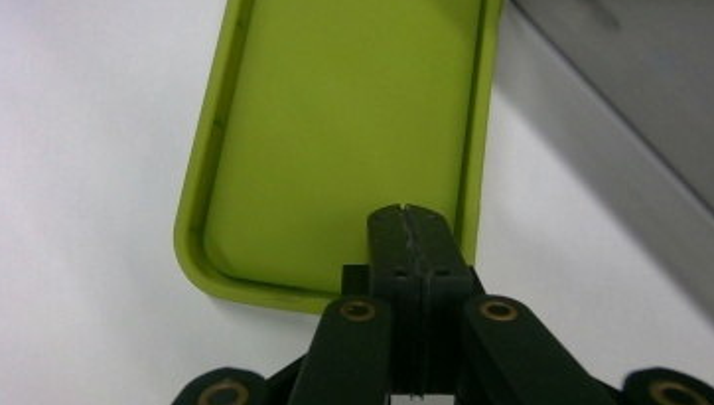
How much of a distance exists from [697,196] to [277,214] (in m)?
0.117

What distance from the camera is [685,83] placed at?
0.123 metres

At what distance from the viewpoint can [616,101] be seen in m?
0.121

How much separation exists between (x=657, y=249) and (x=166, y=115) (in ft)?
0.480

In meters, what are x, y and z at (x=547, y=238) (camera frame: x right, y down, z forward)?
(0.053, 0.010, 0.118)

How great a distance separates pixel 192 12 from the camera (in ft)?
0.449

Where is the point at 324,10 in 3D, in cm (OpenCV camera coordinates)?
(-1.0, -5.9, 13.4)

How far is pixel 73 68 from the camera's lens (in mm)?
135

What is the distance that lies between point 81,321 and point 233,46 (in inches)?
3.52

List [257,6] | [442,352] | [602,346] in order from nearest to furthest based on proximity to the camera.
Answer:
[442,352] < [602,346] < [257,6]

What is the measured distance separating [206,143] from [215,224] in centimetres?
2.3

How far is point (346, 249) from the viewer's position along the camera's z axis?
0.339 feet

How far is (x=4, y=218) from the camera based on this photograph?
0.126 m

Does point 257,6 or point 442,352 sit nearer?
point 442,352

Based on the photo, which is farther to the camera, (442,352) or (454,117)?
(454,117)

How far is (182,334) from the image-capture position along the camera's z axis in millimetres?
118

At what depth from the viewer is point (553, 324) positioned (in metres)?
0.113

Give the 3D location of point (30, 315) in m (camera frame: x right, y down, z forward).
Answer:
(-0.091, 0.032, 0.120)

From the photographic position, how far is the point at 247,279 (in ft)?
0.393

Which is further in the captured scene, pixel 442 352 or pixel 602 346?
pixel 602 346

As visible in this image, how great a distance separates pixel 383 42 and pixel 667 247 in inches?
3.93

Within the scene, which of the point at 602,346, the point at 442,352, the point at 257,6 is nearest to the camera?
the point at 442,352
